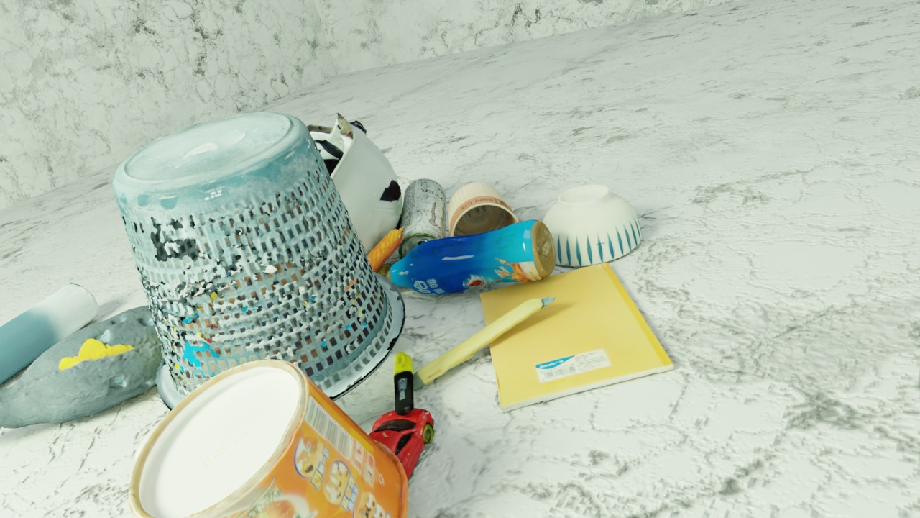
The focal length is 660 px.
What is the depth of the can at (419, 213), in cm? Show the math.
Opposite edges: (411, 181), (407, 253)
Physical size across the view ≈ 9.3 cm
Size in the image = √((411 − 407)² + (253 − 181)²) = 72 px
Depth = focal length × physical size / size in the image = 660 × 9.3 / 72 = 85.3 cm
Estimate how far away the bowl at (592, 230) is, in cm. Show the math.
Opposite edges: (542, 221), (639, 221)
Physical size across the view ≈ 11.2 cm
Size in the image = 639 − 542 = 97 px
Depth = focal length × physical size / size in the image = 660 × 11.2 / 97 = 76.2 cm
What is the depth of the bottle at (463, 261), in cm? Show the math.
Opposite edges: (390, 278), (554, 245)
Physical size across the view ≈ 18.8 cm
Size in the image = √((554 − 390)² + (278 − 245)²) = 167 px
Depth = focal length × physical size / size in the image = 660 × 18.8 / 167 = 74.3 cm
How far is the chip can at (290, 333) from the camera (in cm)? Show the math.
Opposite edges: (169, 341), (375, 338)
Physical size across the view ≈ 21.2 cm
Size in the image = √((375 − 169)² + (341 − 338)²) = 206 px
Depth = focal length × physical size / size in the image = 660 × 21.2 / 206 = 67.9 cm
